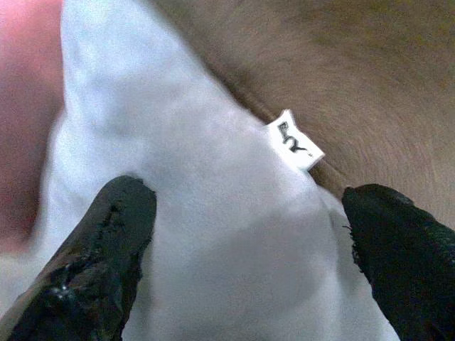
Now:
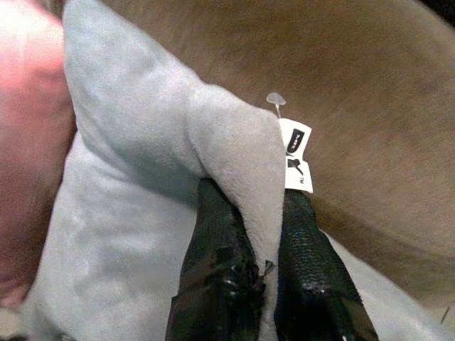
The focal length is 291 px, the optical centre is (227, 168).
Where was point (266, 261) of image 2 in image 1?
moved
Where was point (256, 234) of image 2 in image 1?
moved
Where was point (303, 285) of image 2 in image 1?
on the gripper
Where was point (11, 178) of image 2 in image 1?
[11, 134]
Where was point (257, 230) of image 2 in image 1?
moved
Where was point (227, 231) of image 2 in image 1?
on the gripper
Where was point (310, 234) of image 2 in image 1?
on the gripper
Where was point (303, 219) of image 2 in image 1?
on the gripper
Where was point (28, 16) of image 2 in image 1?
out of view
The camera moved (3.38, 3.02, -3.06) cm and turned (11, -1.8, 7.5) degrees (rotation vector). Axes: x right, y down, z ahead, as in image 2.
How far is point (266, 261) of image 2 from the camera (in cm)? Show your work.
In image 1: it moved, so can't triangulate
Depth ≈ 6.1 cm
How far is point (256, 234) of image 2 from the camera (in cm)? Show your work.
In image 1: it moved, so can't triangulate
Depth ≈ 6.3 cm
